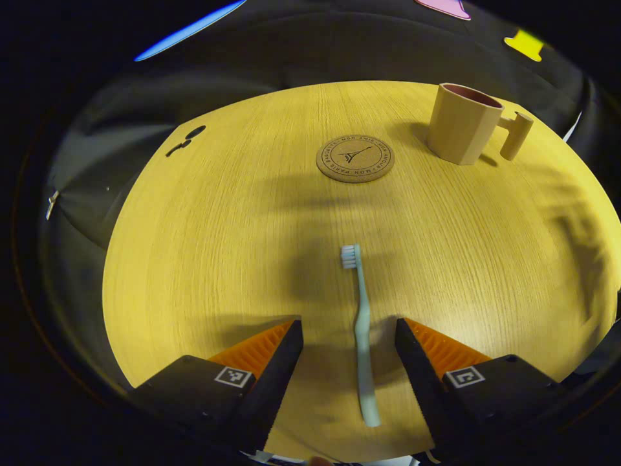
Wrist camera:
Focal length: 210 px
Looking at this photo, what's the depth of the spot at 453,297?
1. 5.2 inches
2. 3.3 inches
1

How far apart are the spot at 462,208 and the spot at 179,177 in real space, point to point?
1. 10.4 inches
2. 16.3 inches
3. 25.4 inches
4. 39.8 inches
2

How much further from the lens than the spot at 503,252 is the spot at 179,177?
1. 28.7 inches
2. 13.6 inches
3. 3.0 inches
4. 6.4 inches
4

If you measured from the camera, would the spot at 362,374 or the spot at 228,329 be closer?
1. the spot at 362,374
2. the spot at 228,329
1

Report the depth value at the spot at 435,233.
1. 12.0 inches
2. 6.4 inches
2

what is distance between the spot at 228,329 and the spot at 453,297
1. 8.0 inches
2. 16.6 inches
1

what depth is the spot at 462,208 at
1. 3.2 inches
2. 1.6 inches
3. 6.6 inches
3

